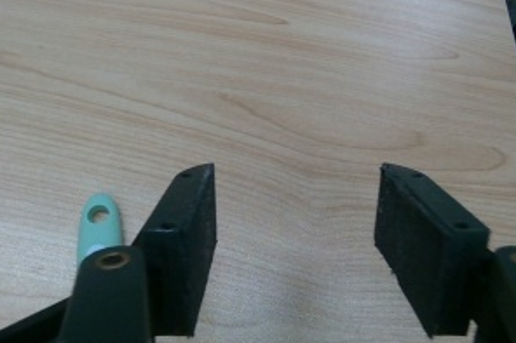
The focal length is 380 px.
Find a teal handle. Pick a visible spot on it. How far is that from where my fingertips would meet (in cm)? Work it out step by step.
Where the fingertips would meet: at (296, 190), depth ≈ 11.2 cm
Teal handle: at (101, 234), depth ≈ 13.8 cm
Forward = object depth - fingertip depth = 13.8 - 11.2 = 2.6 cm
Right of the fingertips ≈ -6.9 cm
Down from the fingertips ≈ 1.8 cm
Straight-line distance = √(forward² + right² + down²) = √(2.6² + (-6.9)² + 1.8²) = 7.6 cm
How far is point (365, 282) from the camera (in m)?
0.15
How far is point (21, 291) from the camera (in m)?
0.13
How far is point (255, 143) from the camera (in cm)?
17.0
